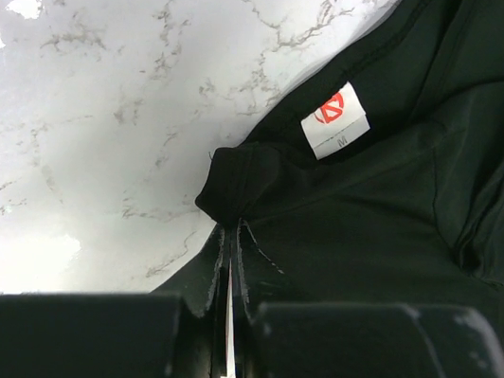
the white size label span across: 1.2 in
